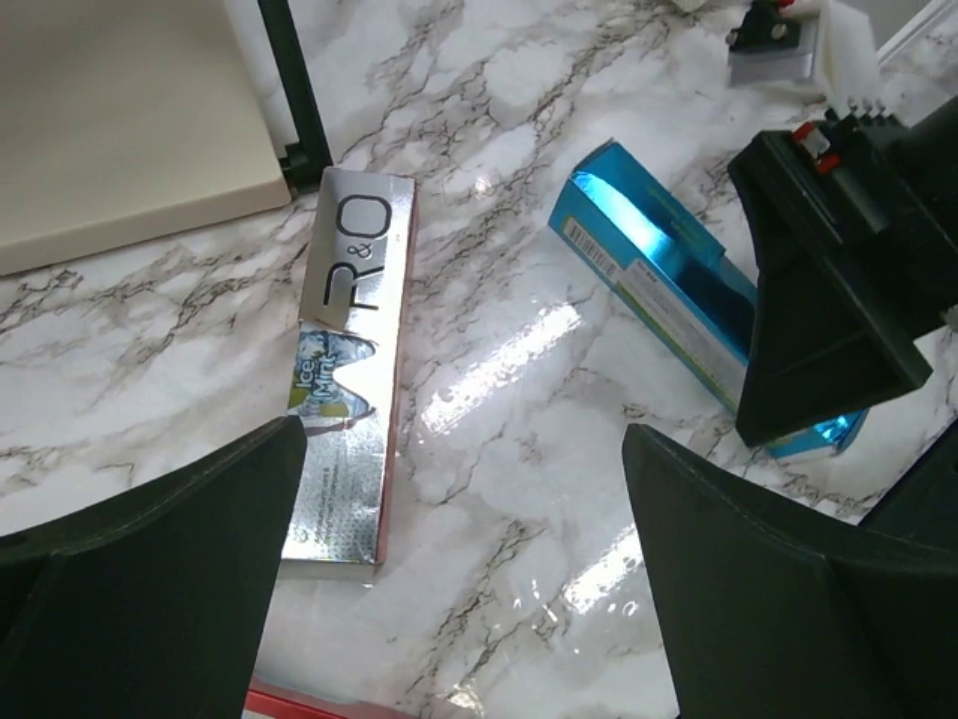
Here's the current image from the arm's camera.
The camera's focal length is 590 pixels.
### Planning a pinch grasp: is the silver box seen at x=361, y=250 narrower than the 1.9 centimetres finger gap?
Nope.

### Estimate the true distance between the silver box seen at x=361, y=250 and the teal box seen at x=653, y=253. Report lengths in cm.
roughly 14.4 centimetres

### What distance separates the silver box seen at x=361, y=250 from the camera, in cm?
Around 27.8 centimetres.

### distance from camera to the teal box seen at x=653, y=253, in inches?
11.6 inches from the camera.

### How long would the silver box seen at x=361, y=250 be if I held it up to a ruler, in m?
I make the silver box seen at x=361, y=250 about 0.191 metres.

